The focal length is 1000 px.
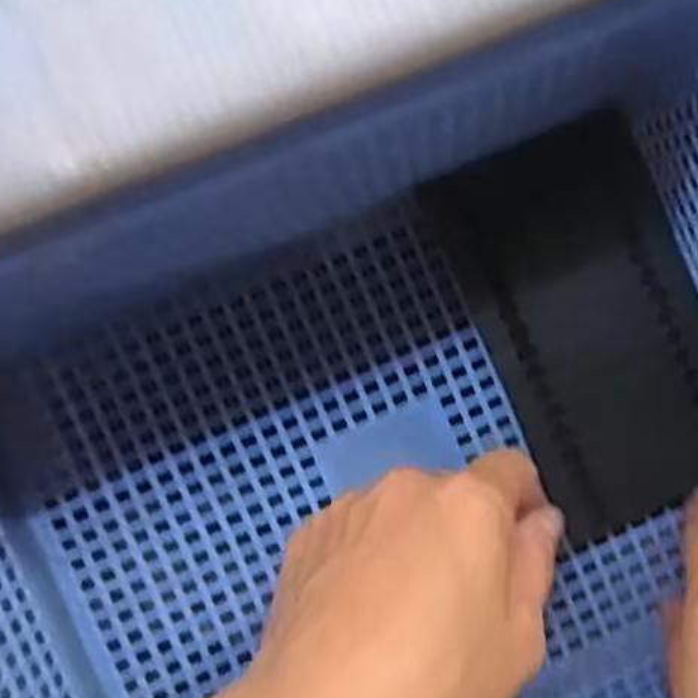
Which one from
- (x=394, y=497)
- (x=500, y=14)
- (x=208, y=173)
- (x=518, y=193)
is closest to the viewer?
(x=500, y=14)

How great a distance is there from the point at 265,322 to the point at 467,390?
7.6 centimetres

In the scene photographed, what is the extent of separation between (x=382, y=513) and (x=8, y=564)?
0.14 meters

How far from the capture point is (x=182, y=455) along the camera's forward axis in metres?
0.37

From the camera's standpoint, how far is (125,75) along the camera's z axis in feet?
0.78

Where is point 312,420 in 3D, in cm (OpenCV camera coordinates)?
(-1.1, 2.4, 36.8)

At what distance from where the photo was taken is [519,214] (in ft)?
1.14

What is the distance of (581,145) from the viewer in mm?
341

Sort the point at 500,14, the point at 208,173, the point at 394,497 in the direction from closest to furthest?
the point at 500,14
the point at 208,173
the point at 394,497

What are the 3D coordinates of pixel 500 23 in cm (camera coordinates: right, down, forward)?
(3.7, -8.0, 23.5)

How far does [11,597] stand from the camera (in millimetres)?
362

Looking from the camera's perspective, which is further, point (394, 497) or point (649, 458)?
point (649, 458)

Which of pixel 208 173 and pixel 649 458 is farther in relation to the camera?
pixel 649 458

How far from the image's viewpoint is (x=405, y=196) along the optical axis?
349 mm

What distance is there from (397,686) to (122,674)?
155 millimetres

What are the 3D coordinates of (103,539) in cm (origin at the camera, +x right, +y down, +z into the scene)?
(-8.2, 6.4, 37.6)

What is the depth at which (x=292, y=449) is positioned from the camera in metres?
0.37

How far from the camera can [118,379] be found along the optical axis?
0.37 meters

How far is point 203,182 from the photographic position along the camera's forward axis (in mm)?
271

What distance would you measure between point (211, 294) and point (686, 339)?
0.17m

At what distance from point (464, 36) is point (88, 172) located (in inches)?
3.70

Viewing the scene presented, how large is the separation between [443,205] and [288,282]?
0.06 m

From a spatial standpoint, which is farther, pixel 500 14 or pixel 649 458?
pixel 649 458
